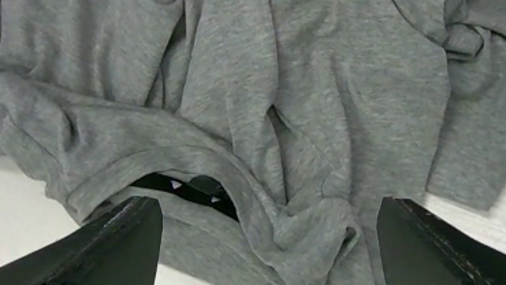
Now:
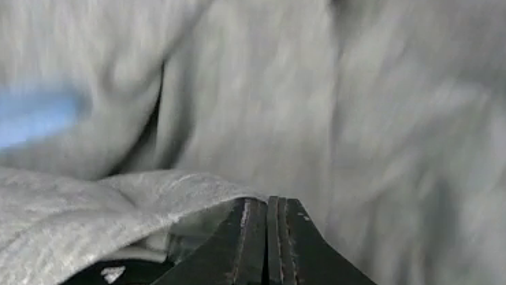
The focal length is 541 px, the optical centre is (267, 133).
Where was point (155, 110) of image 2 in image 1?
[183, 8]
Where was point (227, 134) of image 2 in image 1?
[217, 7]
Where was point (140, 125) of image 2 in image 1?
[176, 16]
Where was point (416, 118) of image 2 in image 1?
out of view
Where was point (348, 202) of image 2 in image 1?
[291, 32]
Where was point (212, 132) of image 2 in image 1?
[210, 9]
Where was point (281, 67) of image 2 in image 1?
out of view
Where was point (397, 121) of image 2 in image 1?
out of view
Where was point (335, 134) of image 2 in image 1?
out of view
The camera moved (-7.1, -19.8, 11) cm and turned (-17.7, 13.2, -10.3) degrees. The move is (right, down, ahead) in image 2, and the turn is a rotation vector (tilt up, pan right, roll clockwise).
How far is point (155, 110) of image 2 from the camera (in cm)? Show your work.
Same point in image 1: (183, 8)
Lens distortion: small
Corrected for the turn = (183, 8) rotated by (17.7, -13.2, 10.3) degrees = (72, -234)
Disparity in y = -234 - 110 = -344 px
Pixels from centre = -234 - 133 = -367 px
Depth = (focal length * move down - pixels from centre * move ahead) / disparity = (541 * (-19.8) - (-367) * 11) / (-344) = (-10711.8 - (-4037)) / (-344) = -6674.8 / (-344) = 19.4 cm
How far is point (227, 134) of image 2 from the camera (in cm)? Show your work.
Same point in image 1: (217, 7)
Lens distortion: small
Corrected for the turn = (217, 7) rotated by (17.7, -13.2, 10.3) degrees = (115, -223)
Disparity in y = -223 - 134 = -357 px
Pixels from centre = -223 - 133 = -356 px
Depth = (focal length * move down - pixels from centre * move ahead) / disparity = (541 * (-19.8) - (-356) * 11) / (-357) = (-10711.8 - (-3916)) / (-357) = -6795.8 / (-357) = 19.0 cm
